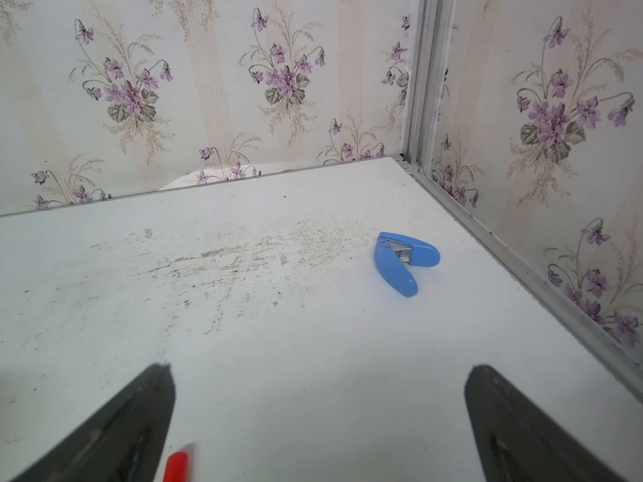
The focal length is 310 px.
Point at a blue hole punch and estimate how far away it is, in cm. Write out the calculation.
Location: (397, 248)
Endpoints: (385, 280), (416, 239)
Apparent size = √((416 − 385)² + (280 − 239)²) = 51 px
Actual size ≈ 4.9 cm
Distance from the camera = focal length × actual size / apparent size = 310 × 4.9 / 51 = 29.8 cm
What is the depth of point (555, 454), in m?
0.062
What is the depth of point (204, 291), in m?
0.295
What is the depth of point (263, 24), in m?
0.431
